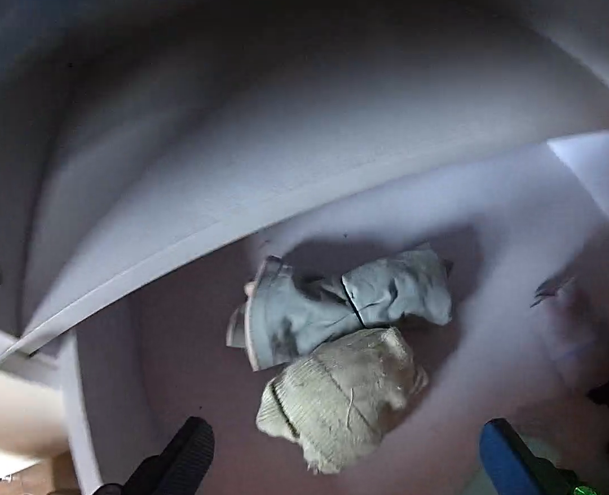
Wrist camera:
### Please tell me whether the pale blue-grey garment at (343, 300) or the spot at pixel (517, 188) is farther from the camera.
The spot at pixel (517, 188).

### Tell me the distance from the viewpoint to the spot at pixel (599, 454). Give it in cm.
13.9 cm.

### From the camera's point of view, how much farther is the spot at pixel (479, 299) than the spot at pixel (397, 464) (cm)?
4.8 cm.

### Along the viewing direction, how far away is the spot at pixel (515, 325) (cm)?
19.9 cm.

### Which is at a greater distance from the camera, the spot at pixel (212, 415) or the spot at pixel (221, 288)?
The spot at pixel (221, 288).

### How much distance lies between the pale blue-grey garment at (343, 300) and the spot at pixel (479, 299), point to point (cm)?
9.7 cm.

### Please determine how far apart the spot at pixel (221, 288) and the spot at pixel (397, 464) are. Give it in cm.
17.0 cm.

